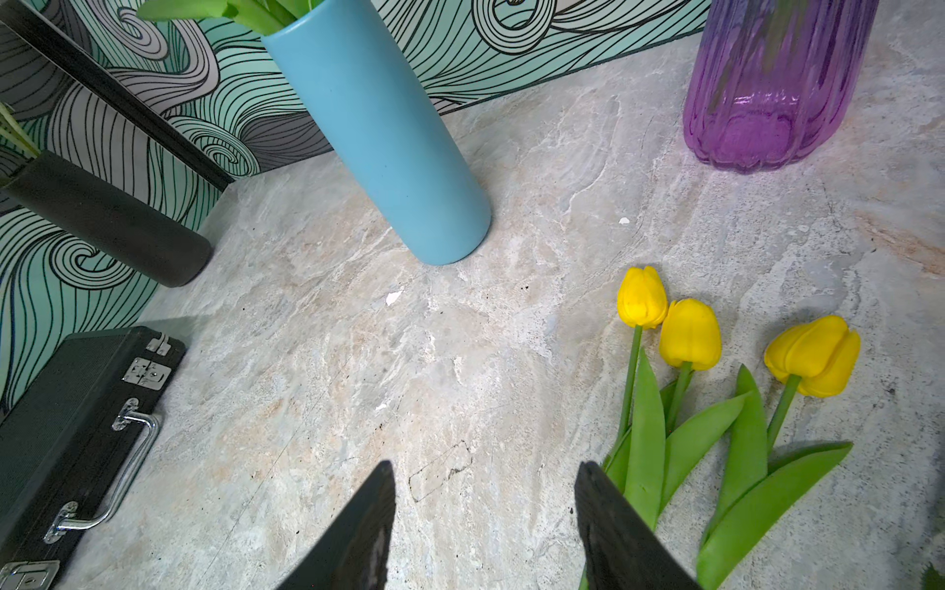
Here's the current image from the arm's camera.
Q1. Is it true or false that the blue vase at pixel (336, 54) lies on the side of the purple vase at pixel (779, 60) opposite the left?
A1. false

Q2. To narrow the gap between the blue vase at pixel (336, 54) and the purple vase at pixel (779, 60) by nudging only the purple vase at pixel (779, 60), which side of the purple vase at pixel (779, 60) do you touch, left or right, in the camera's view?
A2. right

